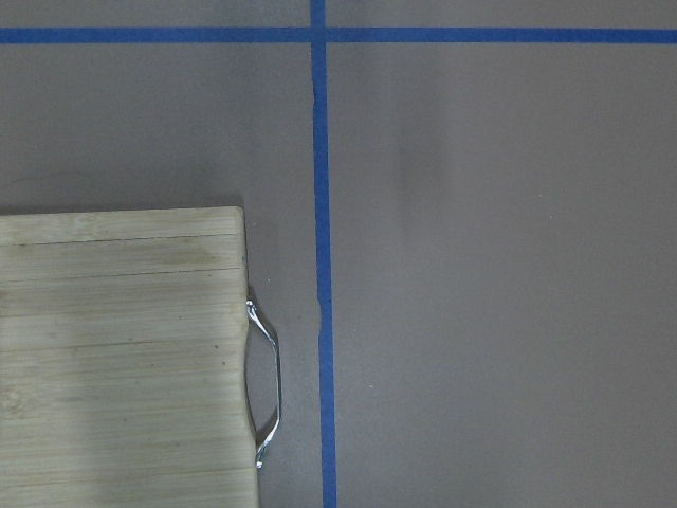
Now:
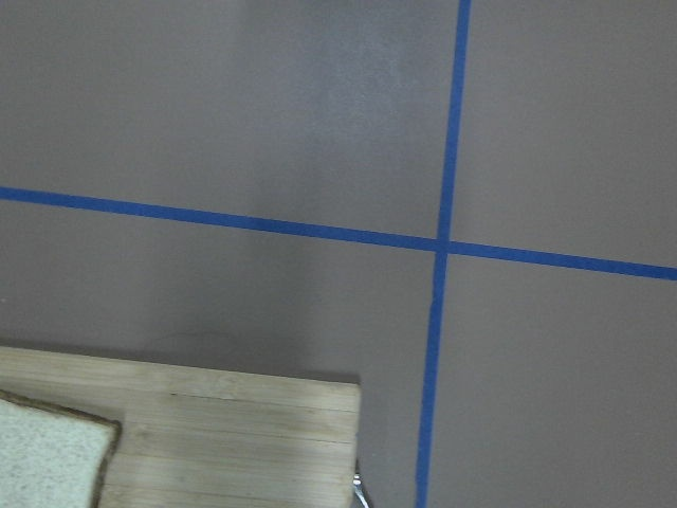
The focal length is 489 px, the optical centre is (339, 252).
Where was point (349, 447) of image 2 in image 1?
[236, 272]
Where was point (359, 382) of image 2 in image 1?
[242, 205]
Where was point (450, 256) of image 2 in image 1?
[328, 46]
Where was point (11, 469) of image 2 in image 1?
out of view
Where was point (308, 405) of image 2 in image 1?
[182, 234]
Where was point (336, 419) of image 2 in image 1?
[217, 245]
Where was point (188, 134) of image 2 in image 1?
out of view
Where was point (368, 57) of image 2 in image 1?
out of view
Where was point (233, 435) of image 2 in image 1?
[101, 279]
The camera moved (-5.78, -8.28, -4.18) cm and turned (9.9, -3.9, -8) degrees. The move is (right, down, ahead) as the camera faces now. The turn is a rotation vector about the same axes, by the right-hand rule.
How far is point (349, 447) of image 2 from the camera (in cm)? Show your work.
Match in image 1: (236, 272)
Lens distortion: small
Without the rotation = (236, 272) rotated by (-9.9, 3.9, 8) degrees = (261, 345)
Parallax in y = 345 - 447 = -102 px
Pixels from centre = 345 - 252 = 93 px
Depth = (focal length * move down - pixels from centre * move ahead) / parallax = (489 * (-8.28) - 93 * (-4.18)) / (-102) = (-4048.92 - (-388.74)) / (-102) = -3660.18 / (-102) = 35.9 cm
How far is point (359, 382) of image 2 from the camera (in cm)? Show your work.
Match in image 1: (242, 205)
Lens distortion: small
Without the rotation = (242, 205) rotated by (-9.9, 3.9, 8) degrees = (278, 279)
Parallax in y = 279 - 382 = -103 px
Pixels from centre = 279 - 252 = 27 px
Depth = (focal length * move down - pixels from centre * move ahead) / parallax = (489 * (-8.28) - 27 * (-4.18)) / (-103) = (-4048.92 - (-112.86)) / (-103) = -3936.06 / (-103) = 38.2 cm
